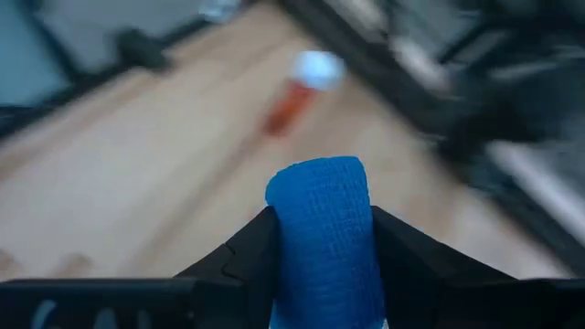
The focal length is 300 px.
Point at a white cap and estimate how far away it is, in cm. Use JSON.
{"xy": [320, 68], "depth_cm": 26.1}
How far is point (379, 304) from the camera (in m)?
0.086
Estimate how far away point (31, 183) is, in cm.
22.5
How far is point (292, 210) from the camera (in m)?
0.092
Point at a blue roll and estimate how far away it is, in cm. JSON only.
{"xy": [330, 296], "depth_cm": 8.3}
